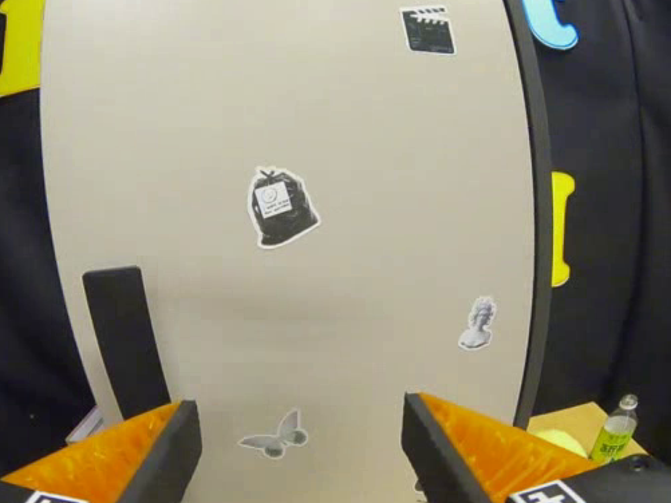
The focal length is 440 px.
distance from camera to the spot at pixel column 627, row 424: 0.539m
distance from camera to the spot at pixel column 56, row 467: 0.087m
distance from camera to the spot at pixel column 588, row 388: 0.928m
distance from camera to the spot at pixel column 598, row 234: 0.844m
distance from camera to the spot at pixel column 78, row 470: 0.089m
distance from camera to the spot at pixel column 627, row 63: 0.757m
